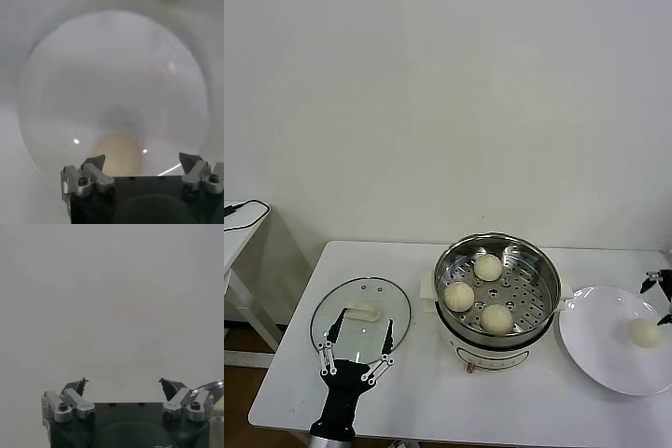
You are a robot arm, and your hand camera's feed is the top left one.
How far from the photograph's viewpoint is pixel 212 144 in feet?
1.151

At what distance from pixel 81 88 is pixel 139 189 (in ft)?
0.778

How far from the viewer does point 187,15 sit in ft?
1.161

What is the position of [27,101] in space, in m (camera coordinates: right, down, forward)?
(-0.131, -0.017, 0.333)

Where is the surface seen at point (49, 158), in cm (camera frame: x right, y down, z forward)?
(-10.0, 7.6, 33.9)

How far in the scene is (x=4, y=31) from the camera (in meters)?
0.357

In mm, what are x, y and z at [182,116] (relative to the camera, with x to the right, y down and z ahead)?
(126, 7, 346)

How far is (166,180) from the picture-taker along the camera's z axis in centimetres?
15.3

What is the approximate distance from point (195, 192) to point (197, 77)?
248mm

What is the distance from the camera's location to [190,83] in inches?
13.38

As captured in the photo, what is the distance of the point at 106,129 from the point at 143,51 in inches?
5.90

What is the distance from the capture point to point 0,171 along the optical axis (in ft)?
1.160

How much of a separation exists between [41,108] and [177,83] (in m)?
0.233

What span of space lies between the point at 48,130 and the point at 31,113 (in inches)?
1.50

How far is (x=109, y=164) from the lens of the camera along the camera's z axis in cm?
33.7

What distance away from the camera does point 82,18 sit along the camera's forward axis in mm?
329

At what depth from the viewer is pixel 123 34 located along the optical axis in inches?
13.38

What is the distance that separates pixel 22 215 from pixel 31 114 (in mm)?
171
